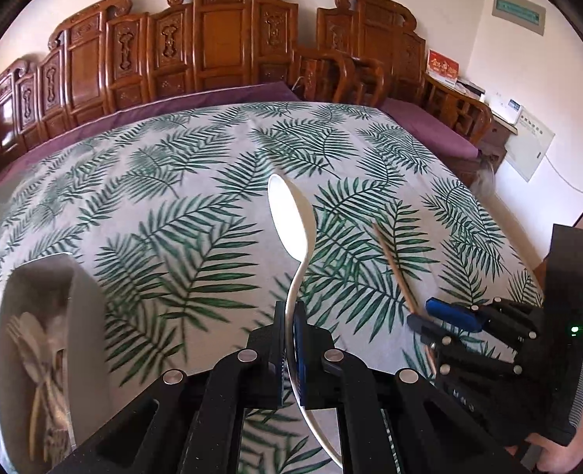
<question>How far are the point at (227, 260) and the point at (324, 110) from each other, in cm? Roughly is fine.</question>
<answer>43</answer>
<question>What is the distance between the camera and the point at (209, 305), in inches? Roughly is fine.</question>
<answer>7</answer>
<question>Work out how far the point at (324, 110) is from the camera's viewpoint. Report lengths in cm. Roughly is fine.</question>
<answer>48</answer>
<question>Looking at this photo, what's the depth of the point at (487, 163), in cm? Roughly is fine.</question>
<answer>112</answer>
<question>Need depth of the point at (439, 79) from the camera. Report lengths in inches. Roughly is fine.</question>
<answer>42</answer>
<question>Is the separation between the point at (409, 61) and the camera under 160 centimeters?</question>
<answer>yes</answer>
